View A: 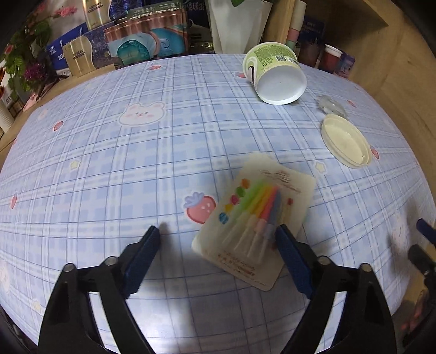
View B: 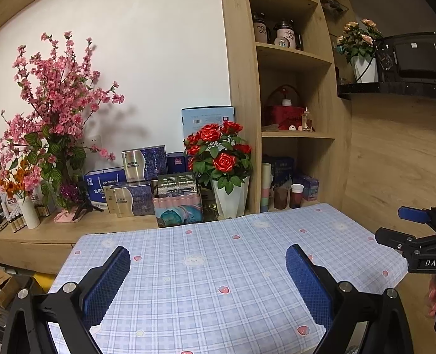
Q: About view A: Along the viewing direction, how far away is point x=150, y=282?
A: 100 mm
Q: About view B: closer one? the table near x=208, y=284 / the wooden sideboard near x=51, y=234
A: the table
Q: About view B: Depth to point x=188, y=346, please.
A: 278 mm
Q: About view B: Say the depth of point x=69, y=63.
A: 604 mm
